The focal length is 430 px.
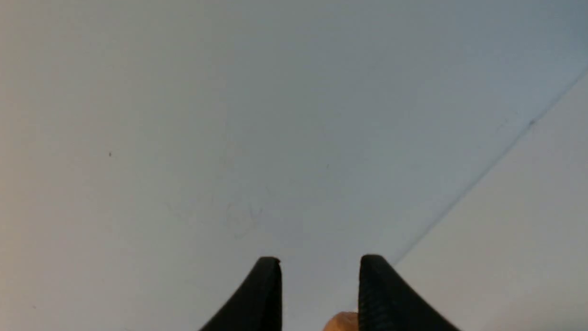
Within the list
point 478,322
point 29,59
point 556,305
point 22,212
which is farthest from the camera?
point 22,212

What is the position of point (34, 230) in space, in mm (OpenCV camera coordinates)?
(-353, 89, 597)

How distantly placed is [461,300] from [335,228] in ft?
0.678

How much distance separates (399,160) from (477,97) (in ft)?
0.405

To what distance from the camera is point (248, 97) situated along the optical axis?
54.8 cm

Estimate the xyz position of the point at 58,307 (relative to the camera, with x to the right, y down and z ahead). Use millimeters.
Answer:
(-337, 205, 627)

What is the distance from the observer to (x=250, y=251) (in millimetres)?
607

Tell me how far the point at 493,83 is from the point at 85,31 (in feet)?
1.619

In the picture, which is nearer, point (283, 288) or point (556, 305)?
point (556, 305)

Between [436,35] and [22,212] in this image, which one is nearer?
[436,35]

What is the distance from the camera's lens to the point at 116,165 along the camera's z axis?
0.572 m

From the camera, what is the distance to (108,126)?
55.5 centimetres

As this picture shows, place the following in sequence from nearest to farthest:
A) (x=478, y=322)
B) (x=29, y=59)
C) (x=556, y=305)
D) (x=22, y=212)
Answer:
(x=556, y=305), (x=478, y=322), (x=29, y=59), (x=22, y=212)

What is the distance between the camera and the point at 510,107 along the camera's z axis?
54.4cm

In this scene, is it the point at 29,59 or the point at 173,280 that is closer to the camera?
the point at 29,59

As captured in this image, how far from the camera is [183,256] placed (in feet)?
2.003

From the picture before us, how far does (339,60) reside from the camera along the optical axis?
534mm

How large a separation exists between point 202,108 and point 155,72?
69mm

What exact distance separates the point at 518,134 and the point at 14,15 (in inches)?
24.40

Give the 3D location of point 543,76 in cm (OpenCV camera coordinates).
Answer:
(30.9, -11.0, 53.2)

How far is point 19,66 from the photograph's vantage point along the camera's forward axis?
1.718ft

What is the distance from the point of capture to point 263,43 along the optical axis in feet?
1.734

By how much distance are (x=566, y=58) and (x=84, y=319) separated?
2.421 ft
